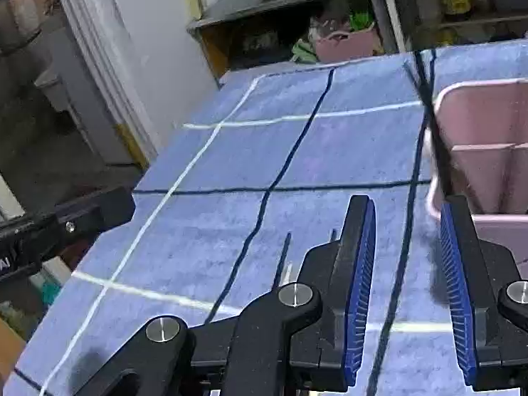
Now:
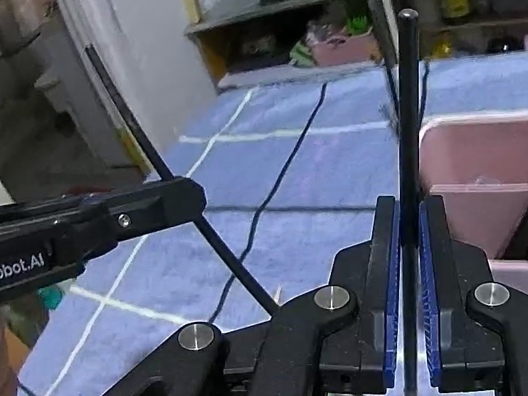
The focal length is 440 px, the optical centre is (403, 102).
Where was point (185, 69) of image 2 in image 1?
[186, 65]
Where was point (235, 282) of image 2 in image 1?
[244, 261]
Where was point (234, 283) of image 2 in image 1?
[243, 263]
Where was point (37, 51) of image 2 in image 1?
[37, 49]
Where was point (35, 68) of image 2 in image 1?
[35, 67]
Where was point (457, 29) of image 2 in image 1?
[459, 26]
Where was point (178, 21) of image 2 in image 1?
[181, 16]
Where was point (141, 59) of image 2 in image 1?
[143, 54]
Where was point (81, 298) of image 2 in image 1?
[84, 283]
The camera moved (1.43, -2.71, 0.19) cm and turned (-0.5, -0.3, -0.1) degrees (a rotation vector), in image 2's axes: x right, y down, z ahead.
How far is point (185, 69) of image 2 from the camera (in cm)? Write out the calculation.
In image 1: (186, 65)
Lens distortion: too large to triangulate
Depth by eye: about 143.9 cm
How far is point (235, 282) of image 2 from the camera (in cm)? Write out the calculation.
In image 1: (244, 261)
Lens distortion: too large to triangulate
Depth by eye: about 38.1 cm
